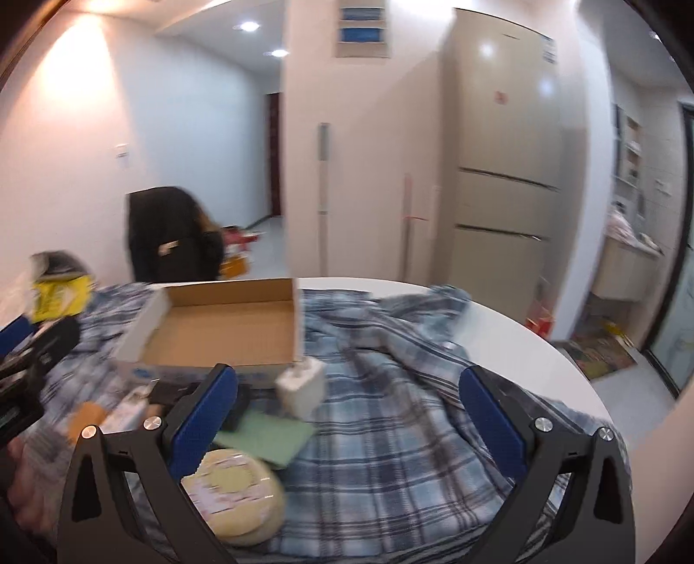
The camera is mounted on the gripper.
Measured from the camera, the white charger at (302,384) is 218 millimeters away.
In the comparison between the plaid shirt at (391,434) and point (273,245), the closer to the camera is the plaid shirt at (391,434).
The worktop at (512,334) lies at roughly 355 millimeters from the camera.
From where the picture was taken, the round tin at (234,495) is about 121 millimeters away.
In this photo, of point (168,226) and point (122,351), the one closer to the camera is point (122,351).
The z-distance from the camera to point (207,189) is 2503 millimeters.
